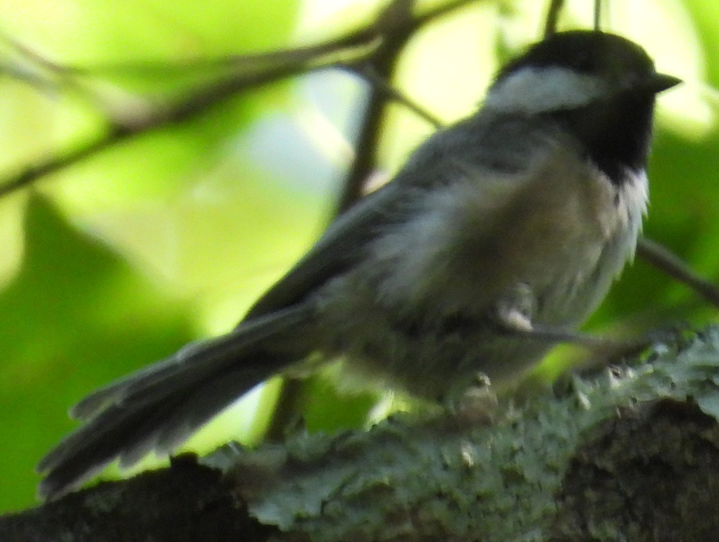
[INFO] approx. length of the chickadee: 12.3 centimetres
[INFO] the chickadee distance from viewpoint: 23.6 centimetres
